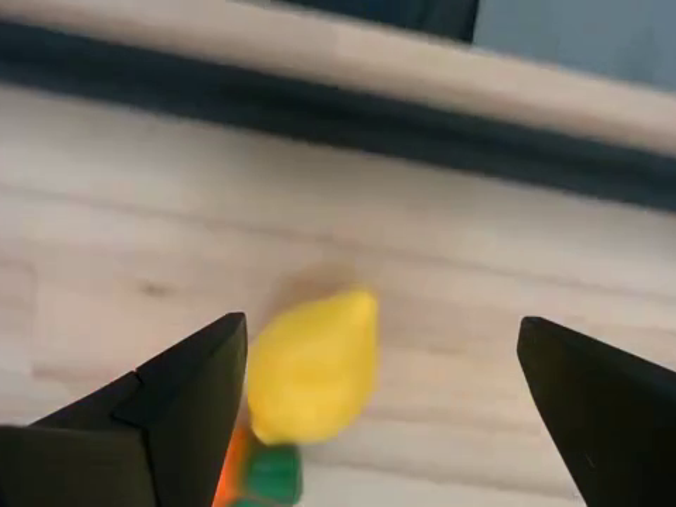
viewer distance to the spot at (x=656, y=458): 2.7 in
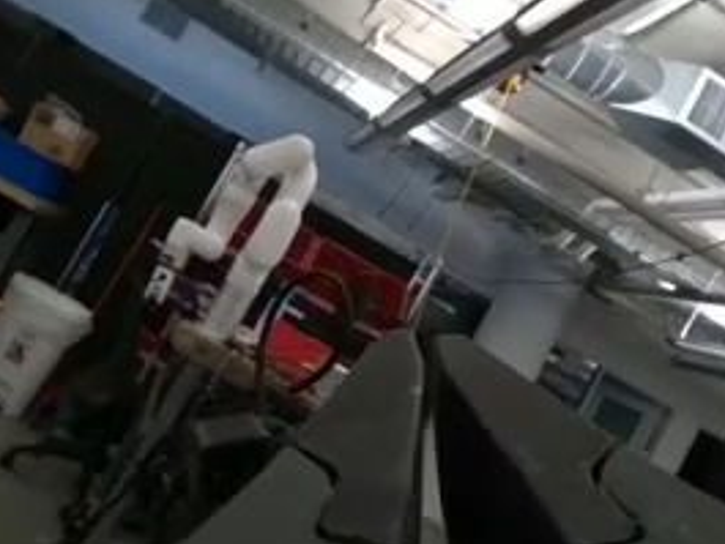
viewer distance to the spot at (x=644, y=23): 151.9 in
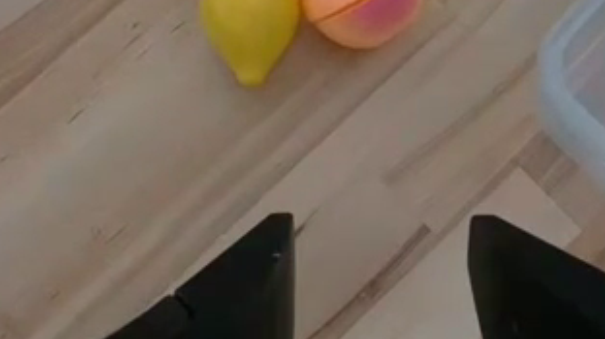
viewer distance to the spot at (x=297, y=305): 11.1 in
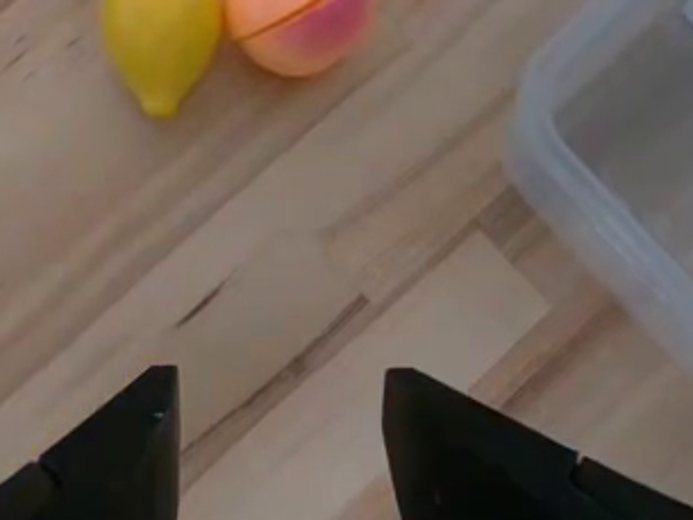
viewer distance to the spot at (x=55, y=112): 10.5 in
